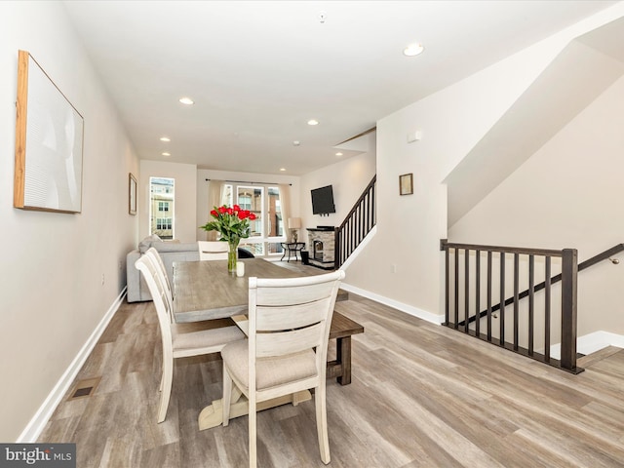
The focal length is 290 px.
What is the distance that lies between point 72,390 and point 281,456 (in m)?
1.55

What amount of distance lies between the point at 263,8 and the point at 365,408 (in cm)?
269

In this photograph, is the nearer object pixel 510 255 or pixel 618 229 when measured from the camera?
pixel 618 229

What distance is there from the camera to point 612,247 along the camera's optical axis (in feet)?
9.61

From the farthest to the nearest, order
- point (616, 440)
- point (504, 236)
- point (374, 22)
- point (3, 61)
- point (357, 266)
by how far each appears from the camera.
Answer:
point (357, 266) → point (504, 236) → point (374, 22) → point (616, 440) → point (3, 61)

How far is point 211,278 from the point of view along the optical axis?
2.06 m

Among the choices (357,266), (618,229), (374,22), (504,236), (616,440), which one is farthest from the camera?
(357,266)

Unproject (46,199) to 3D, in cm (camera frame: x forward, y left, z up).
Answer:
(162, 148, 19)

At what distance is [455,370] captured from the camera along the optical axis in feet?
7.52

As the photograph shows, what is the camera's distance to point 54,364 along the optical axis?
183 centimetres

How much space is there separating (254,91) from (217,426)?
10.1 ft

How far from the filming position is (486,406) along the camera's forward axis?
184 cm

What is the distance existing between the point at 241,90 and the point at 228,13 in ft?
3.95

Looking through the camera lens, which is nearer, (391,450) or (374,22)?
(391,450)

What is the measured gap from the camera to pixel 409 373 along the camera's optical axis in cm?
225

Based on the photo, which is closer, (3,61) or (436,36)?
(3,61)

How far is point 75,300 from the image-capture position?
2.21 meters

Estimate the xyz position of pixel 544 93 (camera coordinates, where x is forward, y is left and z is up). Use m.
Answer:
(2.62, -2.08, 1.26)

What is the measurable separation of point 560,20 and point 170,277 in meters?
4.97

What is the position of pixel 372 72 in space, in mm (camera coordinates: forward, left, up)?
(2812, -587, 1554)

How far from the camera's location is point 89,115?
2.57 metres

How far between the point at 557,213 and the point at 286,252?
22.1 ft

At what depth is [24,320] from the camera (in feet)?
4.80
